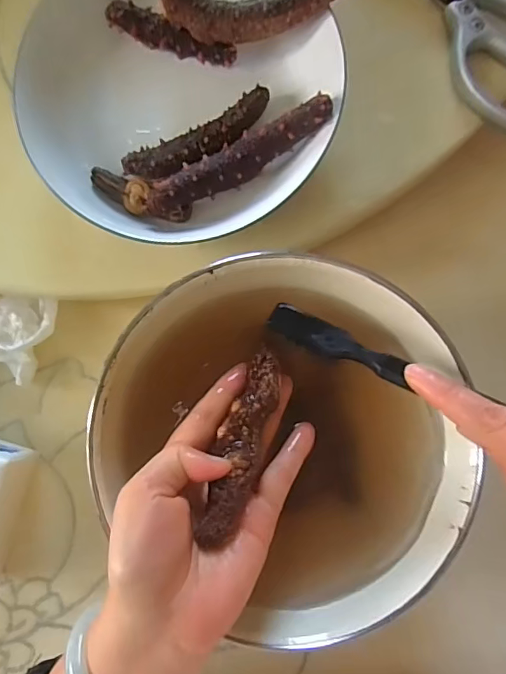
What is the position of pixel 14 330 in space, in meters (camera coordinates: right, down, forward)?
(-0.166, -0.004, 0.316)

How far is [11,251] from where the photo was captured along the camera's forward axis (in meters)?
0.318

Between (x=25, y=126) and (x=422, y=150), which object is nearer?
(x=25, y=126)

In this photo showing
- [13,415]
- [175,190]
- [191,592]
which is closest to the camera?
[191,592]

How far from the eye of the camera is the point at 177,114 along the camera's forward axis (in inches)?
12.42

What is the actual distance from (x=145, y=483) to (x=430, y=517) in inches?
6.19

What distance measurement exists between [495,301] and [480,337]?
0.089 ft

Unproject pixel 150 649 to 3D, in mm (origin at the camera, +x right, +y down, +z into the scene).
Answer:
(-46, 139, 200)

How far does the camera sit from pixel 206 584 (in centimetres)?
21.6

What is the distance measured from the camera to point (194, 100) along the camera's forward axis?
0.317 metres

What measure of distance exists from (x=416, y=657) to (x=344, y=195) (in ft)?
1.020

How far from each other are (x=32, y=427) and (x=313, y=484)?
199 millimetres

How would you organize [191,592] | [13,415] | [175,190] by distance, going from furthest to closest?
1. [13,415]
2. [175,190]
3. [191,592]

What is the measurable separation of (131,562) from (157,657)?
1.71 inches

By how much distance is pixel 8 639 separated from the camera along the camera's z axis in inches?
11.81

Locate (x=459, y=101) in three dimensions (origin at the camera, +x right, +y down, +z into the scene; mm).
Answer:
(121, -141, 328)

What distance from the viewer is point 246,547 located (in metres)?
0.237

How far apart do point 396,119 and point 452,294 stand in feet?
0.392

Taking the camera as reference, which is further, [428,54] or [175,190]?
[428,54]

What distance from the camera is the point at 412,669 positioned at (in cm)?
33.2

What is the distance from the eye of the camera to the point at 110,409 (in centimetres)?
26.0

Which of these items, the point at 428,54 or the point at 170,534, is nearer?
the point at 170,534

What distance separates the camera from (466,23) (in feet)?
1.065
